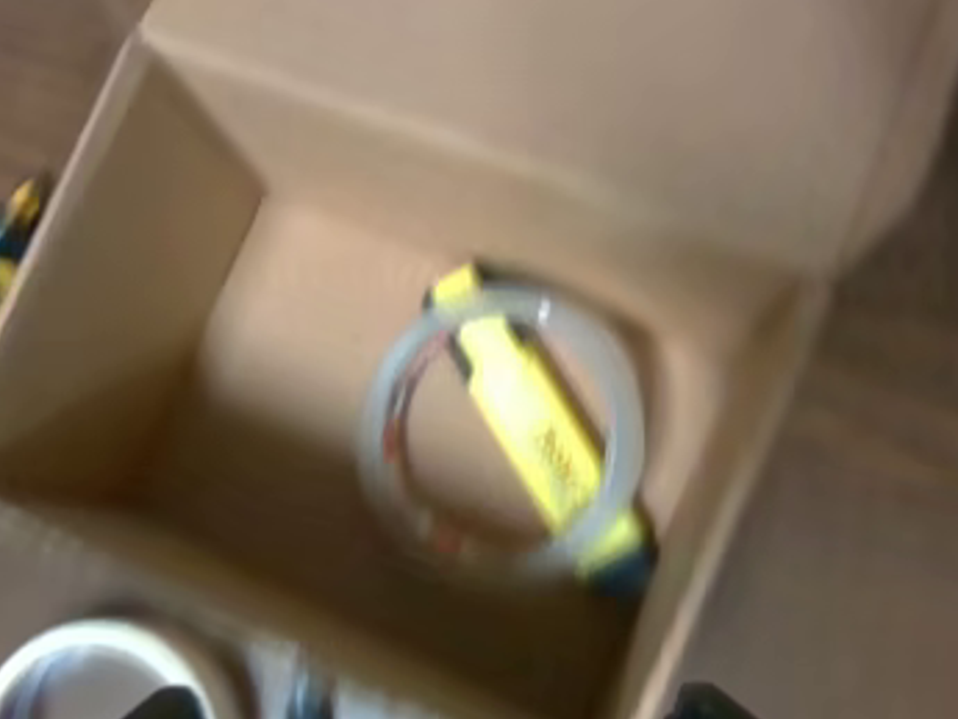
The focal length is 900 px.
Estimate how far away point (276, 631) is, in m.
0.234
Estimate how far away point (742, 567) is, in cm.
29.0
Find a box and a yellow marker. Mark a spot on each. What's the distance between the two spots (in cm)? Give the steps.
Box: at (620, 109), depth ≈ 21.7 cm
Yellow marker: at (523, 401), depth ≈ 29.3 cm
Gap in the image plane ≈ 7.0 cm
Depth gap = 29.3 − 21.7 = 7.6 cm
Total distance = √(gap in the image plane² + depth gap²) = √(7.0² + 7.6²) = 10.3 cm
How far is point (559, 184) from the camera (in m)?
0.217
